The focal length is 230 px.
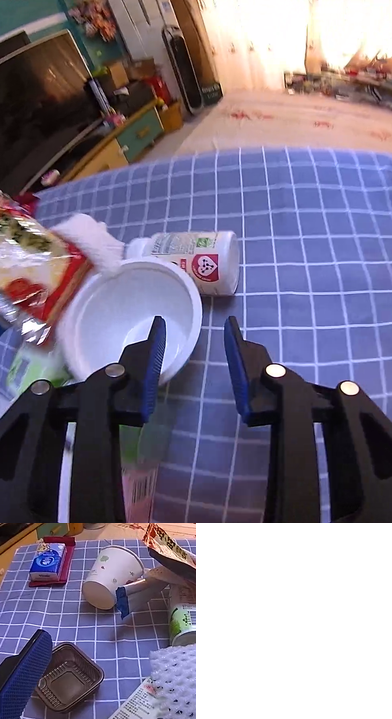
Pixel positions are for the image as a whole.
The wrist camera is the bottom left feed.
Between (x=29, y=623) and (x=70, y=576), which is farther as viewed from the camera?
(x=70, y=576)

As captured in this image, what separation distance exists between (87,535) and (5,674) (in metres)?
2.262

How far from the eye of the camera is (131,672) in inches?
9.89

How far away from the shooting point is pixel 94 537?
6.935ft

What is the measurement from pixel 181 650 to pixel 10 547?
1.464 m

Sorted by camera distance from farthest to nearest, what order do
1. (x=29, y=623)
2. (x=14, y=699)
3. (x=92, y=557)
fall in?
(x=92, y=557), (x=29, y=623), (x=14, y=699)

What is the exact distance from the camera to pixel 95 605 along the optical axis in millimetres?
329

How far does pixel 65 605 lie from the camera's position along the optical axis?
13.56 inches

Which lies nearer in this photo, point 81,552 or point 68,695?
point 68,695

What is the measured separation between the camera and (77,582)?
0.383 metres

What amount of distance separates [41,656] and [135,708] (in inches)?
4.69

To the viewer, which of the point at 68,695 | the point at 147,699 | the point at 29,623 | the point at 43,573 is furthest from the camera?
the point at 43,573

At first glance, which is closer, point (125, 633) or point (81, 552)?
point (125, 633)

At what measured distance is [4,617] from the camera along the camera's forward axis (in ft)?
1.089

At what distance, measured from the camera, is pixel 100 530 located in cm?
219.4

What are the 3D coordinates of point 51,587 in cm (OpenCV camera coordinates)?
(-7.9, -5.4, 37.5)

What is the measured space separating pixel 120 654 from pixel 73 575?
0.188 meters

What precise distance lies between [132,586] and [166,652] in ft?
0.308

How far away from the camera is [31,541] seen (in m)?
1.570

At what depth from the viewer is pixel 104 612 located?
327 mm

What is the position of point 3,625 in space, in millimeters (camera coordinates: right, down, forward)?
(-142, 13, 318)

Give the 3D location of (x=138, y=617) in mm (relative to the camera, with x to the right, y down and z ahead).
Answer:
(56, -5, 313)

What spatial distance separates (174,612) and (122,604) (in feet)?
0.199
